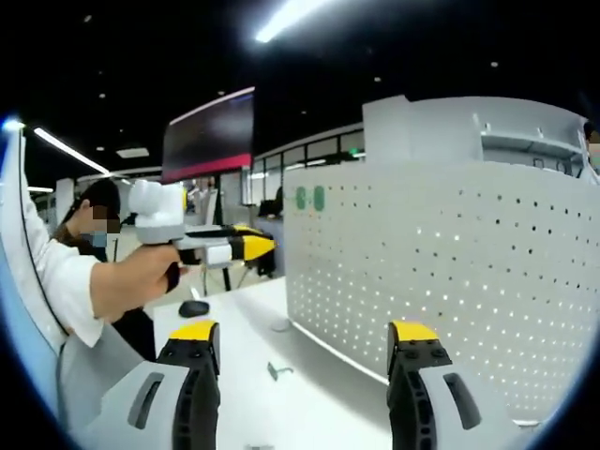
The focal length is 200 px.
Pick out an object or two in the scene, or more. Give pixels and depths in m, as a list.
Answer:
- white table (309, 398): 0.247 m

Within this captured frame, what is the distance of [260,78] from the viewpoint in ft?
6.601

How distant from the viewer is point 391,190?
0.242 metres

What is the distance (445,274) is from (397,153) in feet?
8.776

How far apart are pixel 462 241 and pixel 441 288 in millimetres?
65

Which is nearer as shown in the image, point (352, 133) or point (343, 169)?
point (343, 169)

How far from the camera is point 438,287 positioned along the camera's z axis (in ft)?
0.660

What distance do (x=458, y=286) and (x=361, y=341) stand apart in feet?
0.662

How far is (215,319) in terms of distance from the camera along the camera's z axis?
1.532ft

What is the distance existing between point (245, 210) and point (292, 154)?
1948 mm

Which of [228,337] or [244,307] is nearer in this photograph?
[228,337]

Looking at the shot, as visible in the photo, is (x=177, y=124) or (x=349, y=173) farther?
(x=177, y=124)

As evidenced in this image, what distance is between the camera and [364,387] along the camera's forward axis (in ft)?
0.859

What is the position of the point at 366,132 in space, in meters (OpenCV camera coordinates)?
(0.947, -1.513, 2.653)

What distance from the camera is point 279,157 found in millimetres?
5102

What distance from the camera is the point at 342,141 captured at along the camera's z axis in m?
3.842

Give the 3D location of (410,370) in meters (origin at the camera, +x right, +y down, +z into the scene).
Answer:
(0.041, 0.053, 0.054)

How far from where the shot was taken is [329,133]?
3.965 metres
